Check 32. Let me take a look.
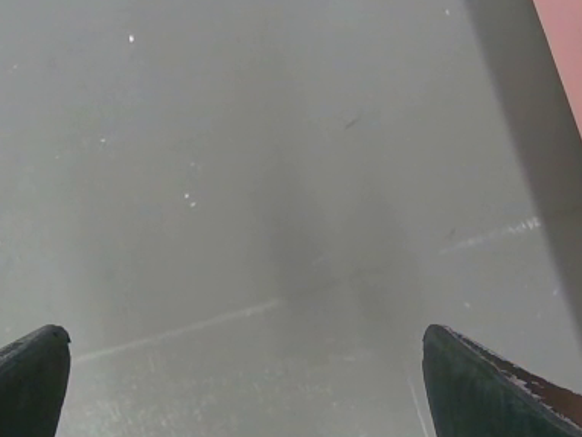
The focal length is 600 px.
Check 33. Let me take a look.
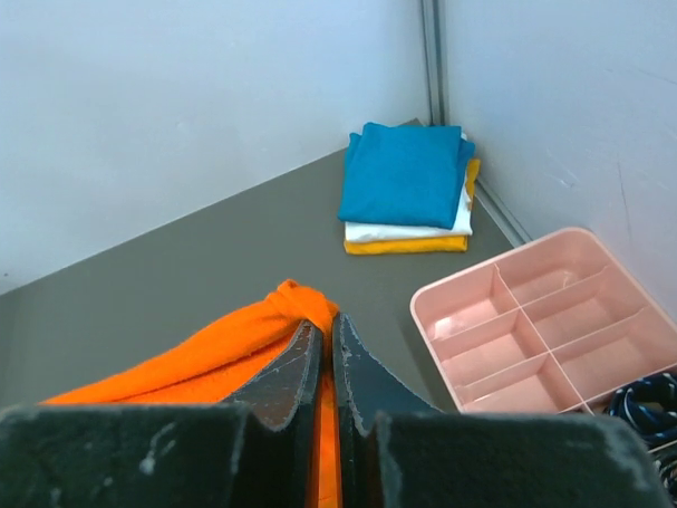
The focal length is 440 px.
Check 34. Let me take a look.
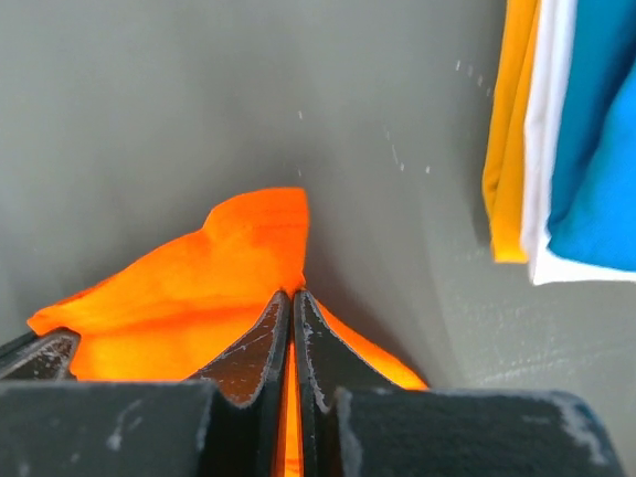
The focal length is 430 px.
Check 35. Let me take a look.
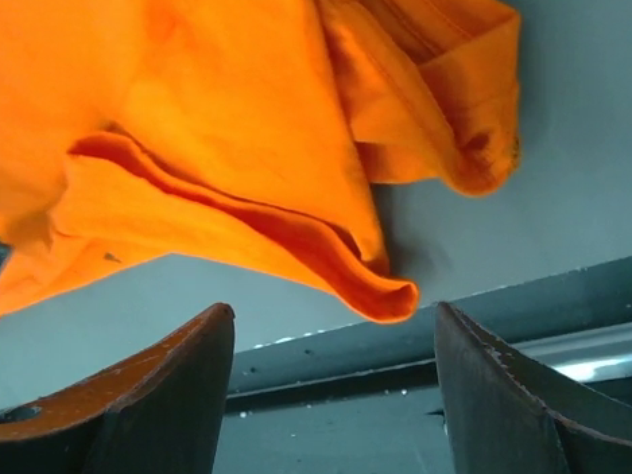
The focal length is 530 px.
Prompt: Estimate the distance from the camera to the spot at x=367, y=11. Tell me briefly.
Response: I'd say 155 millimeters.

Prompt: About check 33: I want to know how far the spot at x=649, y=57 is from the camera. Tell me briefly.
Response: Around 348 millimeters.

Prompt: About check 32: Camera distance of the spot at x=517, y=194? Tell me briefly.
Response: I'd say 254 millimeters.

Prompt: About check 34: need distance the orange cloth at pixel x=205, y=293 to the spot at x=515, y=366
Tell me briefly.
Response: I'd say 157 millimeters.

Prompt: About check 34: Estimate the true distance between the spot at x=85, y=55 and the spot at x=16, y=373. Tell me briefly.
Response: About 163 millimeters.

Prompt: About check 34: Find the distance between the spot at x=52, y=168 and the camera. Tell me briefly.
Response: That's 237 millimeters.

